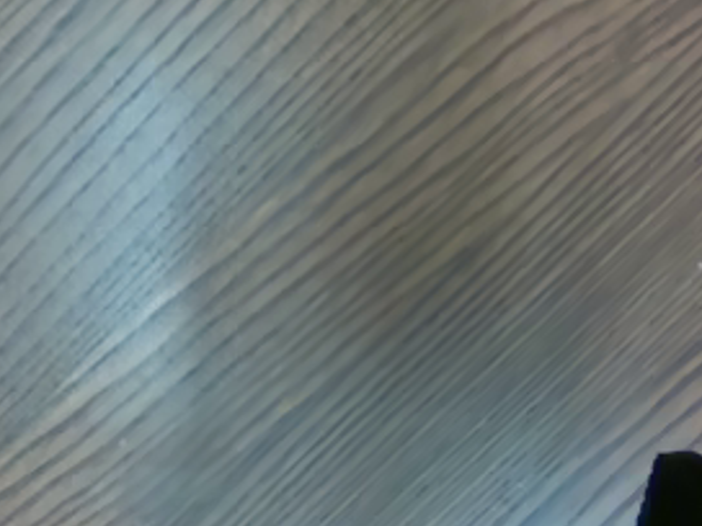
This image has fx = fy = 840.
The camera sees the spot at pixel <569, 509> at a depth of 37 centimeters.
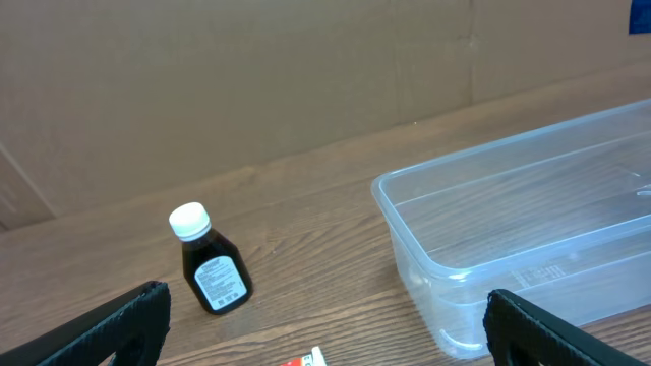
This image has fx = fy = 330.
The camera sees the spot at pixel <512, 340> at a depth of 8 centimeters.
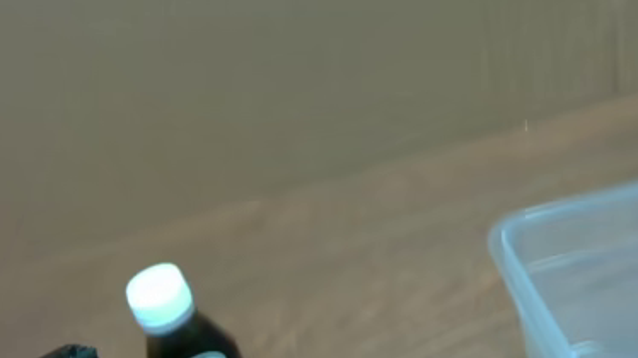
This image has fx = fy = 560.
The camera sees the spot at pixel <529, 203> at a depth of 47 centimeters.
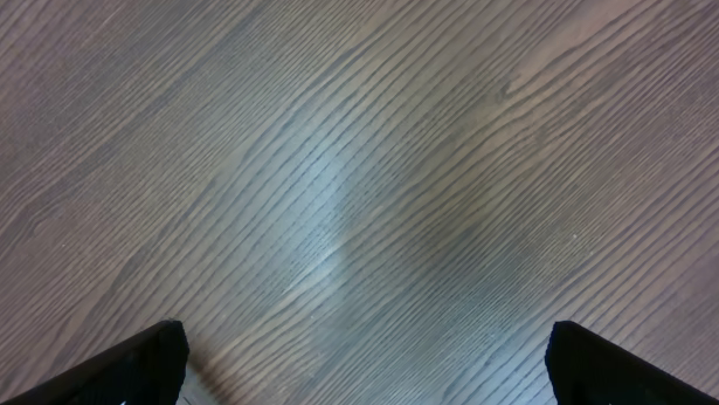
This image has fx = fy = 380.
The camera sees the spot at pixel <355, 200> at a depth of 34 centimeters.
